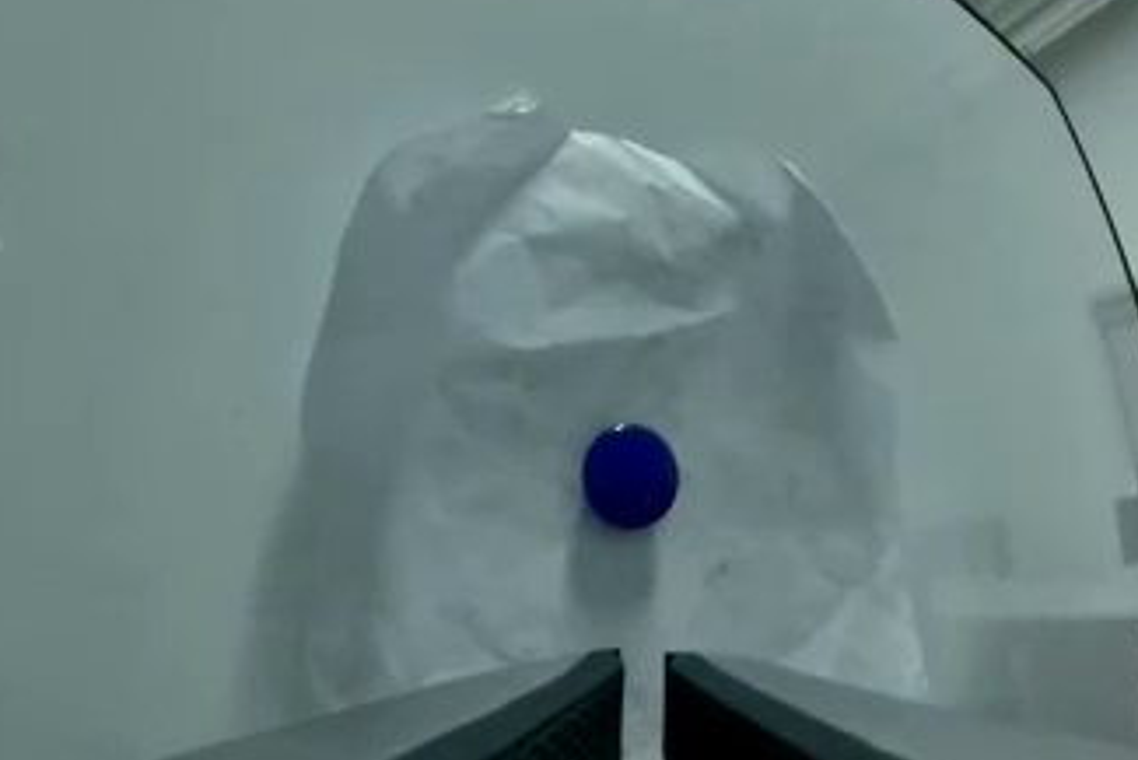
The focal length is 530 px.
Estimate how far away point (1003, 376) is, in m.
0.28
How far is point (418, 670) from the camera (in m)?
0.11
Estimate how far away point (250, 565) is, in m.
0.10
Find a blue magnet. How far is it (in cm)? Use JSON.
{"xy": [628, 474], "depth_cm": 14.6}
